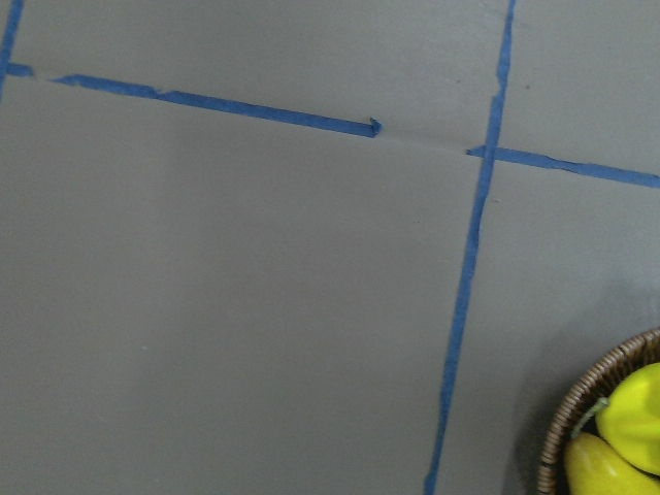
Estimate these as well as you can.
- What's the spatial distance between the spot at <552, 300> and the spot at <229, 368>?
Options: 101 cm | 25 cm | 51 cm
- 25 cm
- Say the depth of the spot at <159, 20>.
Options: 38 cm | 25 cm | 16 cm
- 38 cm
- Compute the depth of the spot at <619, 202> in camera coordinates.
Options: 37 cm | 20 cm
- 37 cm
- What's the range from the camera to the spot at <518, 393>?
Options: 17 cm | 36 cm
- 36 cm
- Tell me the distance from the camera to the spot at <552, 300>.
Options: 18 cm | 37 cm | 8 cm | 77 cm
- 37 cm
